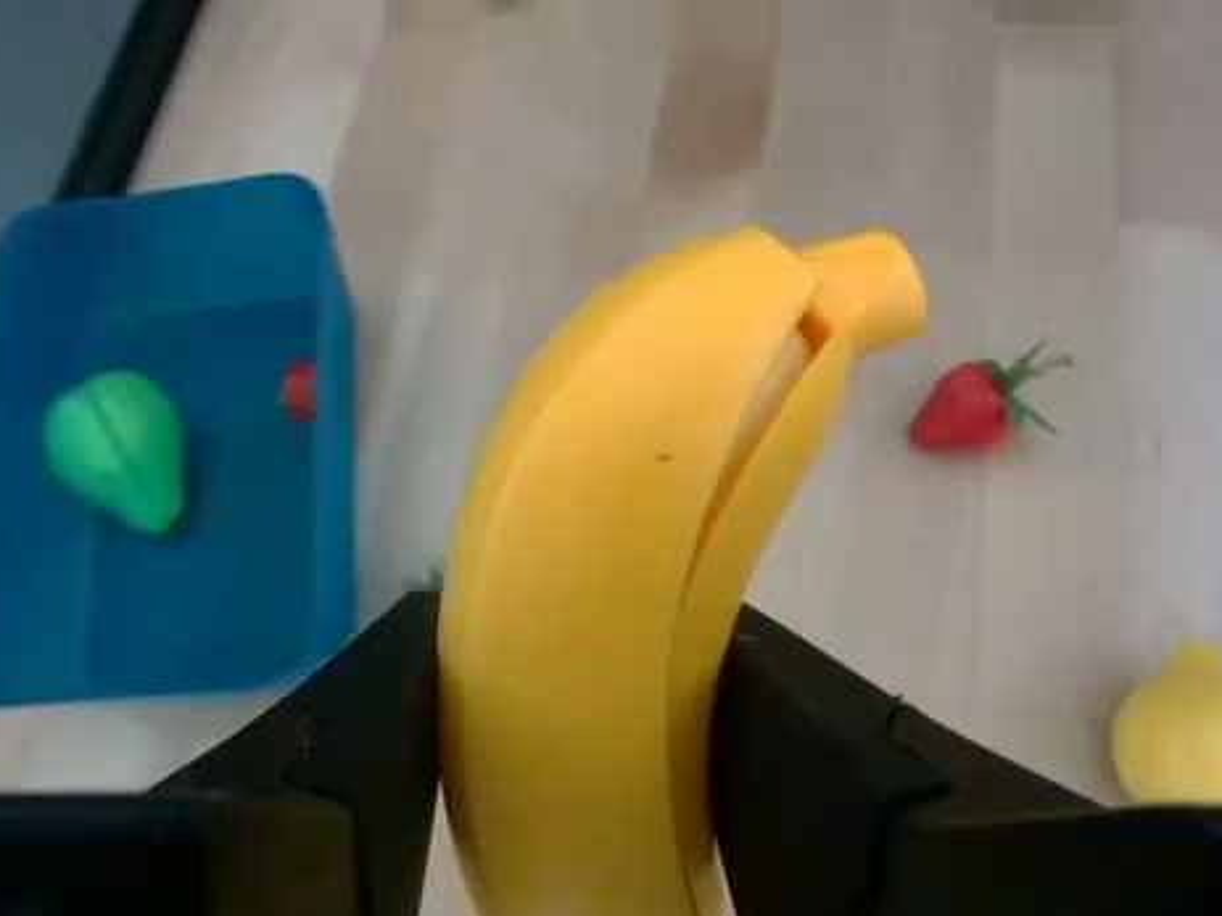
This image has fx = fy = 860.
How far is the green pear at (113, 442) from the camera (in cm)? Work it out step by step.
Real size: about 5.1 cm
Endpoints: (113, 370), (113, 510)
Size in the image = 510 - 370 = 140 px
Depth = focal length * real size / size in the image = 860 * 5.1 / 140 = 31.3 cm
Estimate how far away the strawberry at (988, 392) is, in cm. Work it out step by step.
Real size: about 3.0 cm
Endpoints: (981, 362), (1002, 443)
Size in the image = sqrt((1002 - 981)^2 + (443 - 362)^2) = 84 px
Depth = focal length * real size / size in the image = 860 * 3.0 / 84 = 30.7 cm
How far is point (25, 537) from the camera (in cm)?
30.3
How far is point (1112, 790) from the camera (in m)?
0.268
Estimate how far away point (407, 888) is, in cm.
7.9
